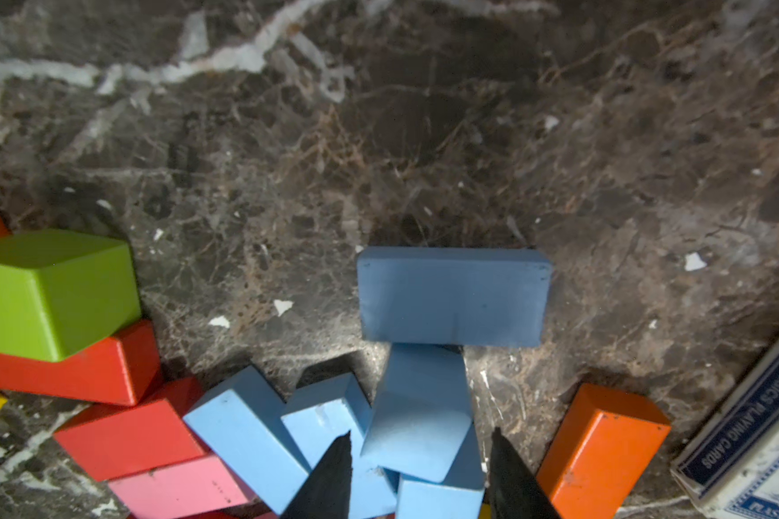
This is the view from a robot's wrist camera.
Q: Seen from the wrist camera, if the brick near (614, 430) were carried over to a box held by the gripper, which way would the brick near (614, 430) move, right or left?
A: left
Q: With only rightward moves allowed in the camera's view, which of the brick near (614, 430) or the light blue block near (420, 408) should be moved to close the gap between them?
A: the light blue block
